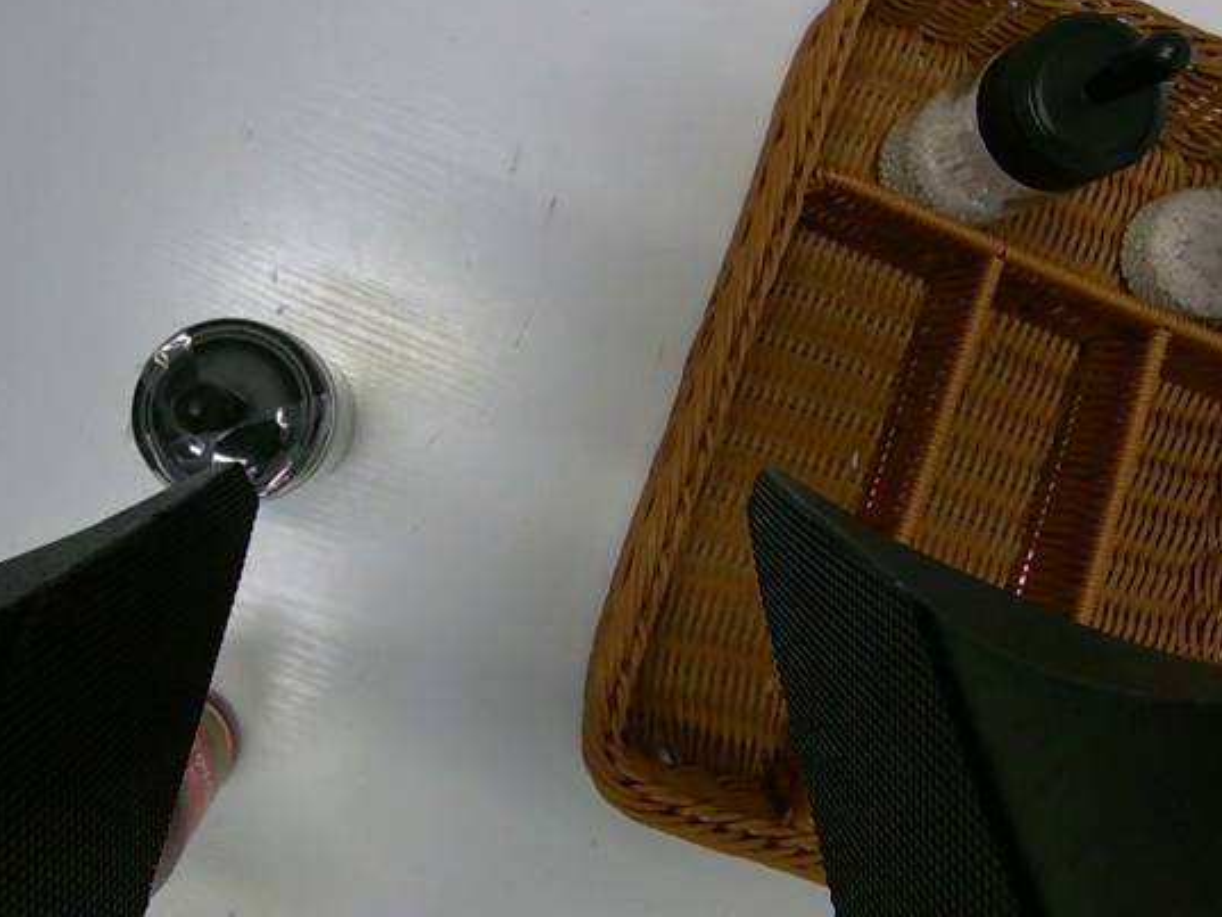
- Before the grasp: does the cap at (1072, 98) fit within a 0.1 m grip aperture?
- Yes
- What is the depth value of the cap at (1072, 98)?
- 0.319 m
